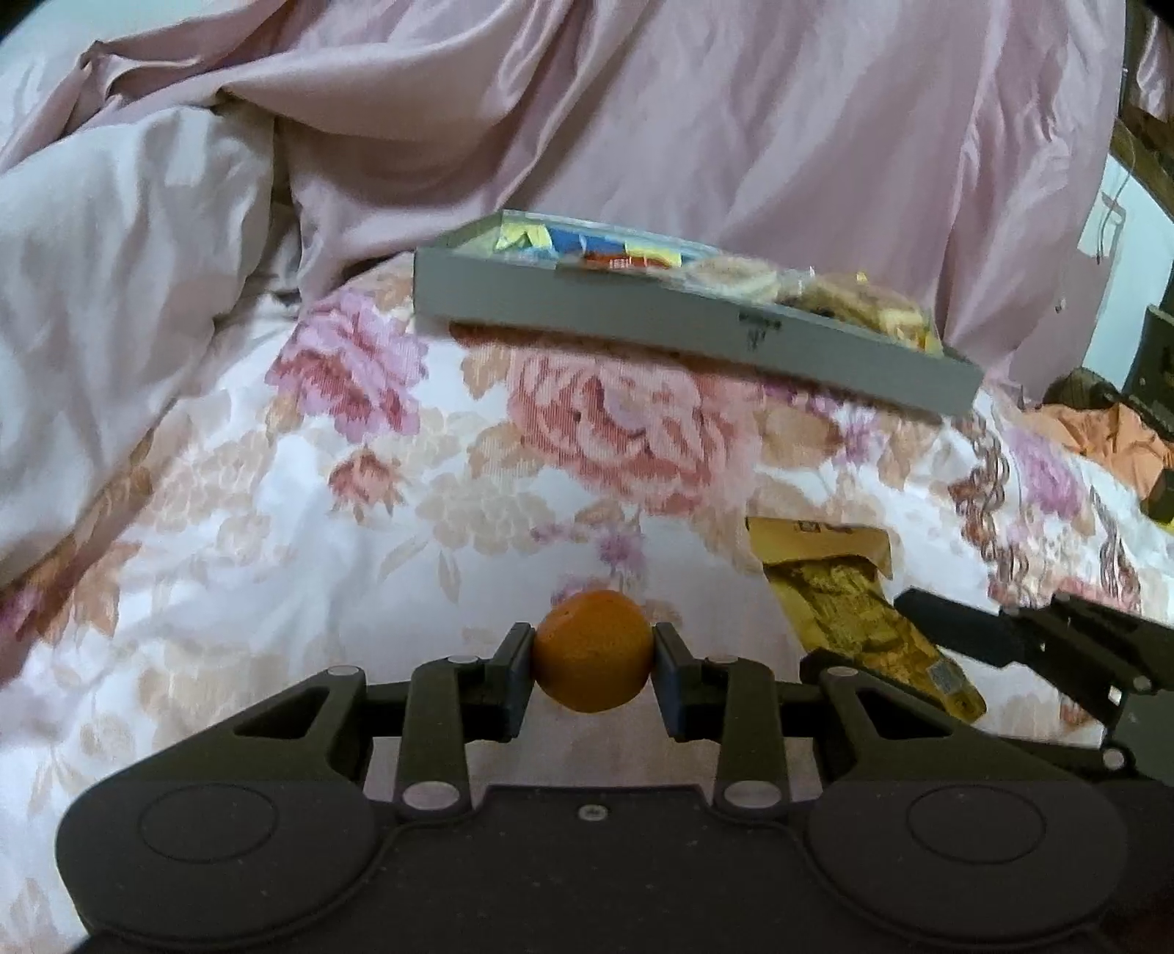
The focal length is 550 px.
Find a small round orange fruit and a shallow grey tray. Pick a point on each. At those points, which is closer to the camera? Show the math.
Small round orange fruit: at (593, 647), depth ≈ 13.2 cm
Shallow grey tray: at (462, 282), depth ≈ 25.5 cm
Depths: 13.2 < 25.5
Closer to the camera: small round orange fruit
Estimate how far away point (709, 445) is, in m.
0.306
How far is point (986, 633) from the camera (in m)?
0.147
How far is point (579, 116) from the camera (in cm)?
46.8
